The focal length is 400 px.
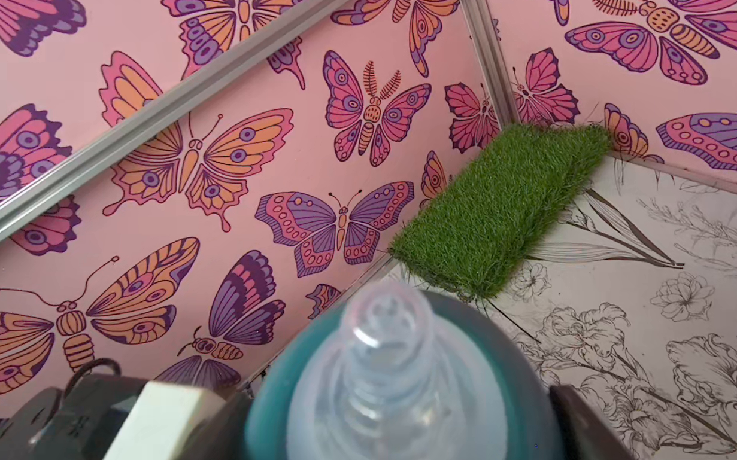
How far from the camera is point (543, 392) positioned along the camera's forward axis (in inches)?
3.46

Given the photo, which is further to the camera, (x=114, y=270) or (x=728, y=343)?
(x=114, y=270)

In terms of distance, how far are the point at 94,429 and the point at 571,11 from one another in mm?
664

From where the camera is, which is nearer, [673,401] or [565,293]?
[673,401]

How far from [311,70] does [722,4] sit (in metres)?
0.521

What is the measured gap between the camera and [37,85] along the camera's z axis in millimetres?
475

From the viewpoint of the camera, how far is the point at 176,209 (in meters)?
0.594

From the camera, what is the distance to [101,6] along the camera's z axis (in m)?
0.469

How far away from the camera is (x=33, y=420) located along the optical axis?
18.9cm

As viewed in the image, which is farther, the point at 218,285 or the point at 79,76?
the point at 218,285

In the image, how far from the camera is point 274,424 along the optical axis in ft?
0.283

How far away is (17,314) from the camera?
22.06 inches

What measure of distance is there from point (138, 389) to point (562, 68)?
698 mm

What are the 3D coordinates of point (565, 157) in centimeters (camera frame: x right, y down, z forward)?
(30.9, -10.7, 60.1)

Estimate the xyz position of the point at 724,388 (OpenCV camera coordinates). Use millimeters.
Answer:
(346, 142, 382)

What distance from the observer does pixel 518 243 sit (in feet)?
1.848

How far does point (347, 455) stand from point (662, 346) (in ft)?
1.590
